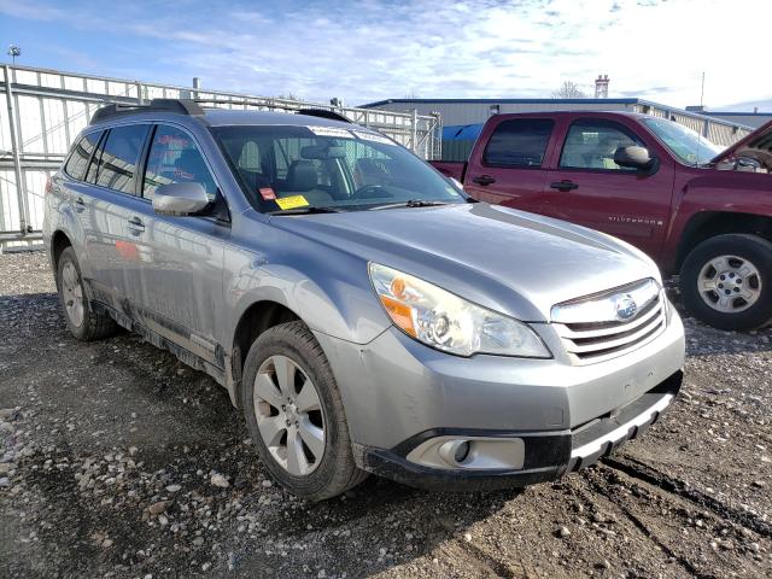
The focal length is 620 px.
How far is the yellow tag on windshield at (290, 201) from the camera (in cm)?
317.2
